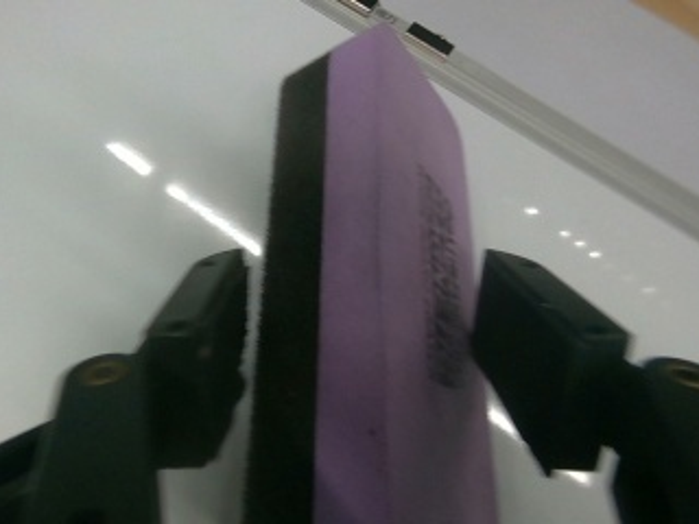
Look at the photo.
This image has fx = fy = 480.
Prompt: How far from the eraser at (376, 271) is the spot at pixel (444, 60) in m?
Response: Roughly 0.130 m in a straight line.

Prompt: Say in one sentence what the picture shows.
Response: The picture shows a close-up of a purple and black eraser between a gripper's dark fingers, over a shiny white surface.

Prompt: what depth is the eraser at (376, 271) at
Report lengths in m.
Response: 0.075 m.

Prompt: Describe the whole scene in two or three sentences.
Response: A purple block with a black layer along one side is between two dark gripper fingers. Behind it is a glossy white surface with bright light reflections. A pale metallic strip with dark pieces on it runs diagonally across the upper right.

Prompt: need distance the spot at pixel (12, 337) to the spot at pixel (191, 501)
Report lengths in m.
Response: Roughly 0.059 m.

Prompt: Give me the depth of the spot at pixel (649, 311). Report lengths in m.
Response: Roughly 0.155 m.

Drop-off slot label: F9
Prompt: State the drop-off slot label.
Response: Slot F9

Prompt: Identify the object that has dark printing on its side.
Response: It looks like a whiteboard eraser.

